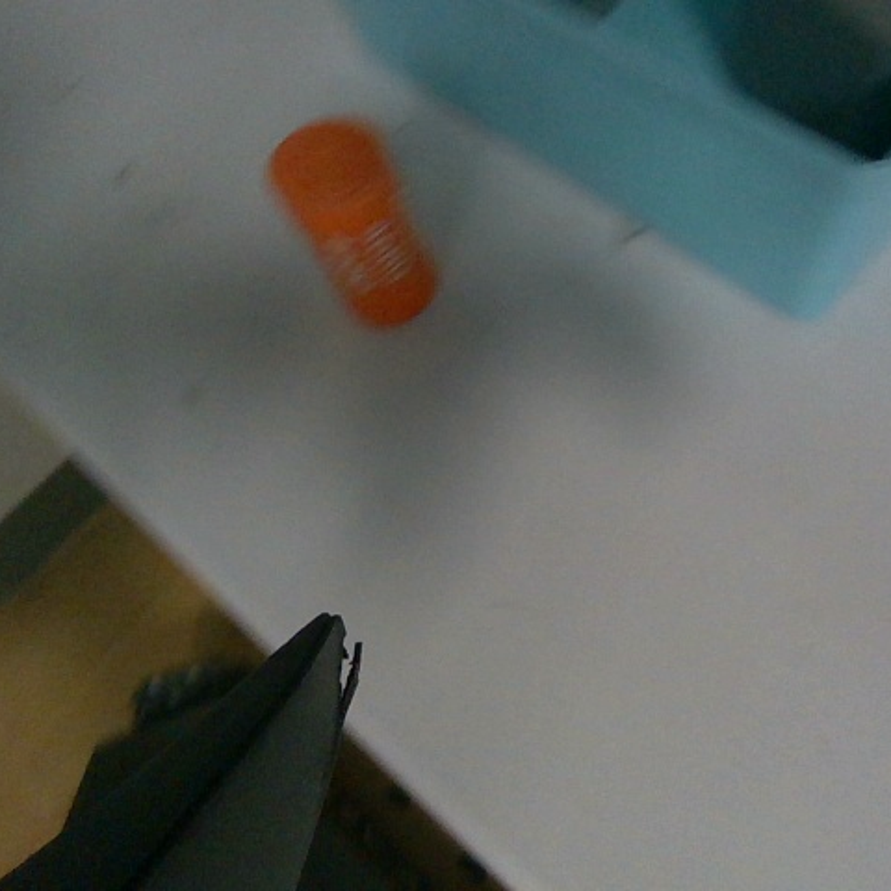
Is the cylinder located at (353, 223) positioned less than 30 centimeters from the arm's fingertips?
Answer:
yes
